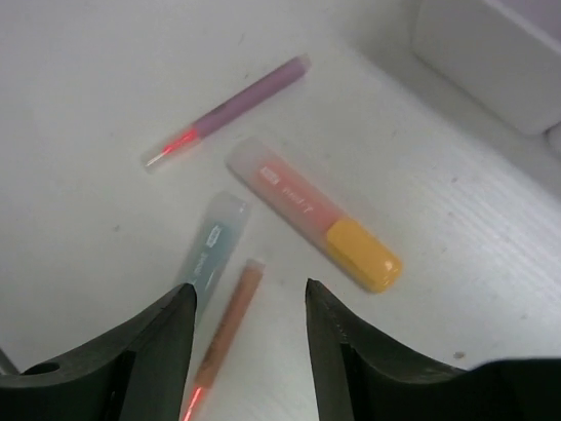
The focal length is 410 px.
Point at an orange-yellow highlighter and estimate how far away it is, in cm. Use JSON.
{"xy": [261, 168], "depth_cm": 23.6}
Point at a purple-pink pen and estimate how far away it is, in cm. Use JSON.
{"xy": [295, 68], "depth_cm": 24.5}
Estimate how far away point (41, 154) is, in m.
0.274
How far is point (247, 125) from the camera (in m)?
0.252
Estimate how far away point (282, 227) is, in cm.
24.4
